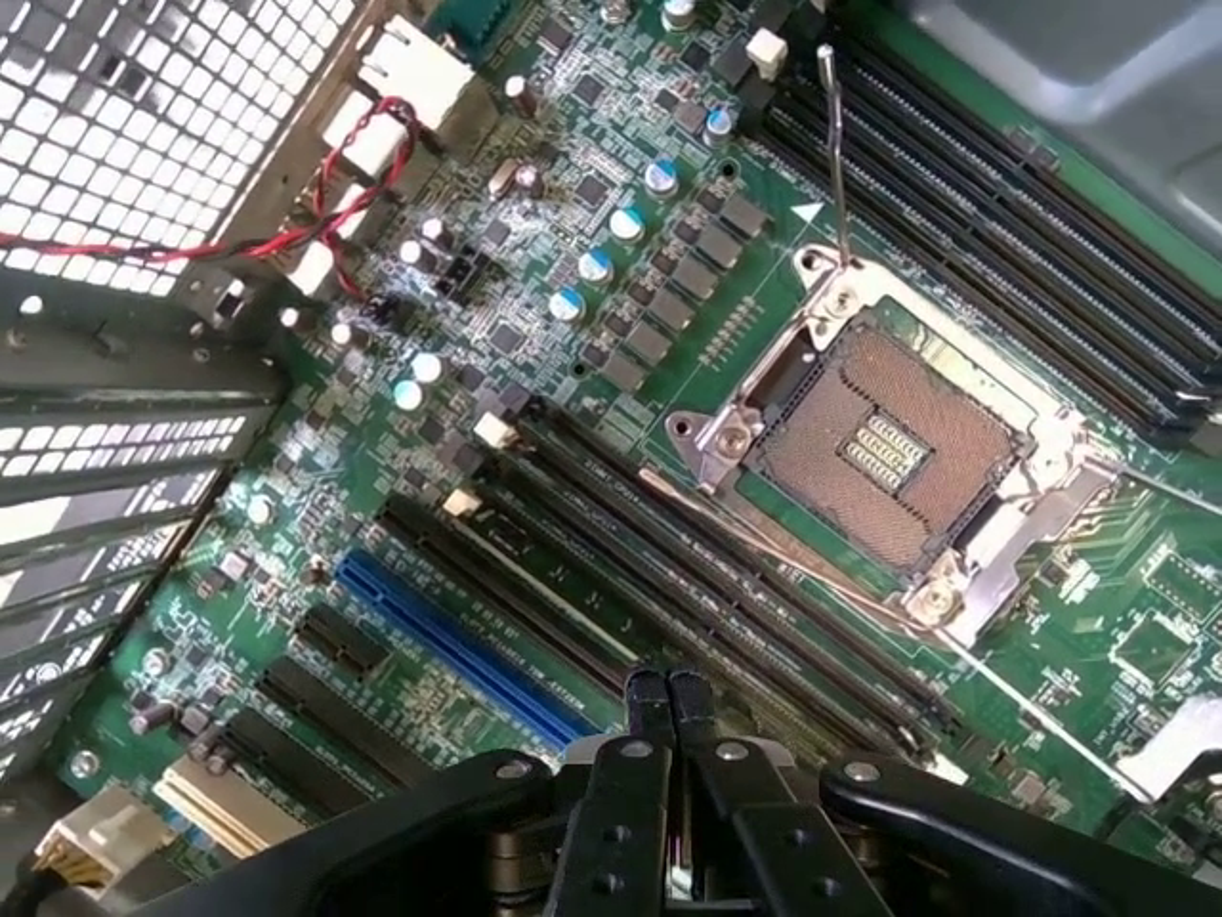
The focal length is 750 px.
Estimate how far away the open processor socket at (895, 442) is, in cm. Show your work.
Actual size ≈ 6.4 cm
Endpoints: (831, 526), (978, 336)
Size in the image = √((978 − 831)² + (526 − 336)²) = 240 px
Distance = focal length × actual size ÷ size in the image = 750 × 6.4 ÷ 240 = 20.0 cm
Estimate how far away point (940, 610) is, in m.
0.20
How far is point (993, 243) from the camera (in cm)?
19.3
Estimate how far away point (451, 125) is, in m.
0.18
